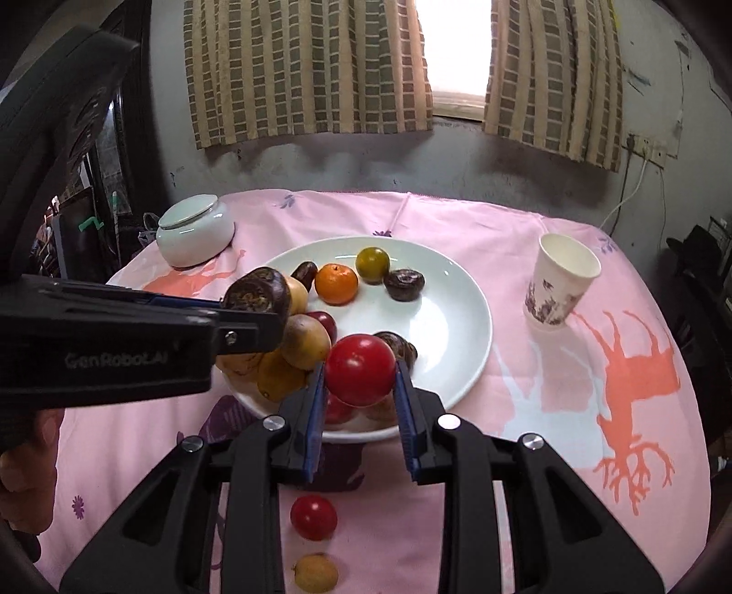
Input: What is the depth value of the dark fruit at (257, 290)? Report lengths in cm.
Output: 13.6 cm
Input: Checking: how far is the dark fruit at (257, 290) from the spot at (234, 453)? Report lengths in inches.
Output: 3.5 in
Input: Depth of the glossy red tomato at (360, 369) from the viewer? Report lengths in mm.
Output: 105 mm
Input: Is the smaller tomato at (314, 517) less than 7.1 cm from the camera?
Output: no
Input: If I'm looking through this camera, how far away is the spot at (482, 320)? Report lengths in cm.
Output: 23.6 cm
